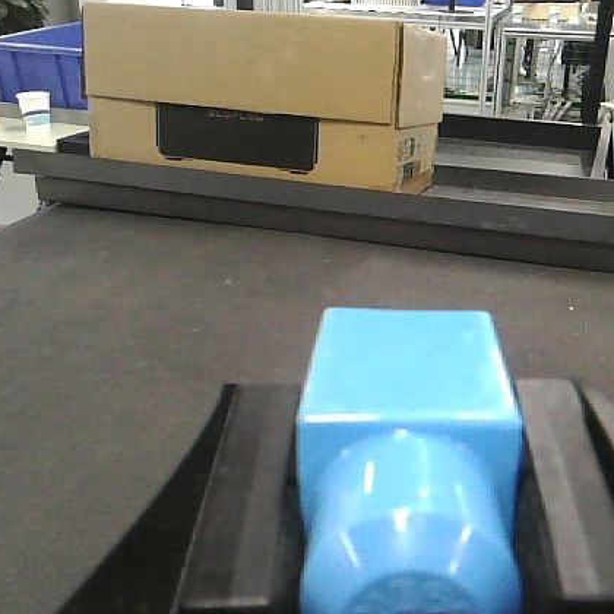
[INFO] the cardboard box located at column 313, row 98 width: 0.213 m.
